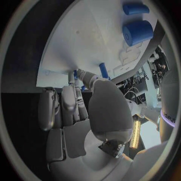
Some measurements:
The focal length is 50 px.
[INFO] the surface at (110,74) observed depth (cm): 25.7
[INFO] the small blue peg at pixel (75,73) z-depth (cm): 12.4
[INFO] the surface at (48,82) z-depth (cm): 14.1
[INFO] closest to lens, the surface at (47,54) or the surface at (106,68): surface at (47,54)
